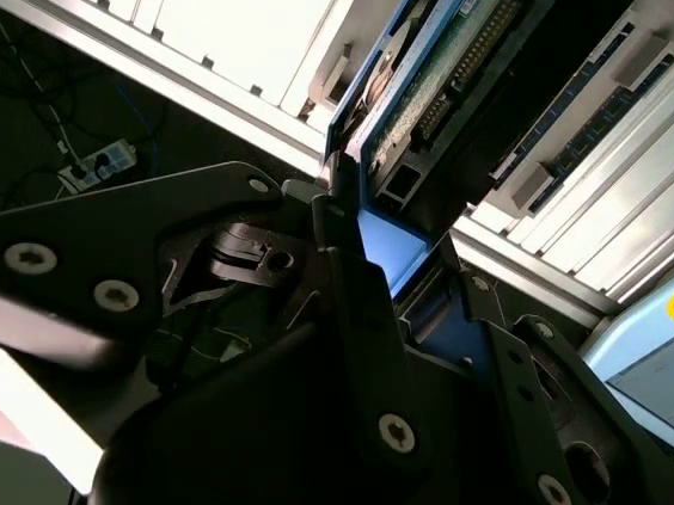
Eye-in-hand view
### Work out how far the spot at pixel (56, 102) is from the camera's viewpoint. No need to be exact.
approx. 120 cm

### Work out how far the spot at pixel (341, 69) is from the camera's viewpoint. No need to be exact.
approx. 33 cm

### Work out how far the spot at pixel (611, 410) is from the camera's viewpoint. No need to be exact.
approx. 10 cm

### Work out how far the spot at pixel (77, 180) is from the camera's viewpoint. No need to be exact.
approx. 130 cm

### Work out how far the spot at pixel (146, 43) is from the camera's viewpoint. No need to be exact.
approx. 34 cm

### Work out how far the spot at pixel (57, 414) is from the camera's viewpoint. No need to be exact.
approx. 6 cm

